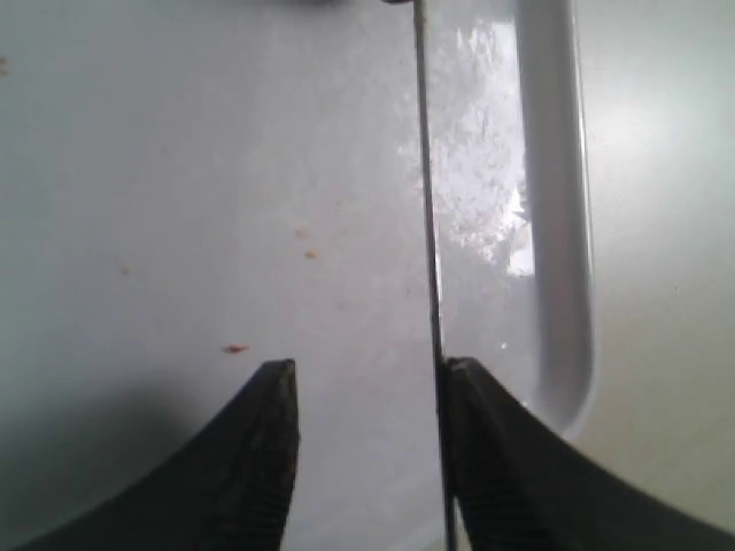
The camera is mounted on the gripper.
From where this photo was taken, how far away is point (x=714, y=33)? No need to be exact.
25 cm
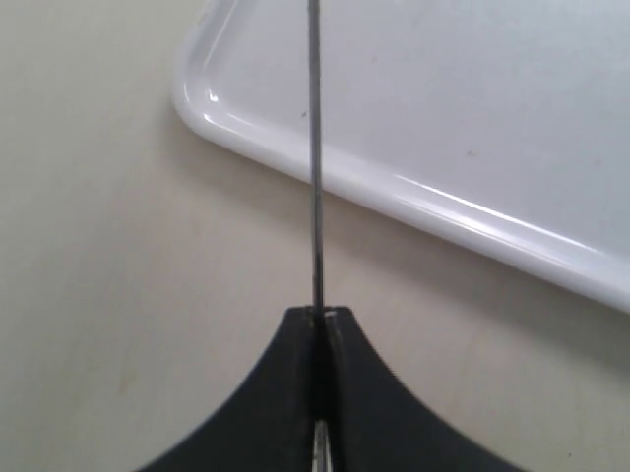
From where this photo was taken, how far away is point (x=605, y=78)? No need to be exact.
18 cm
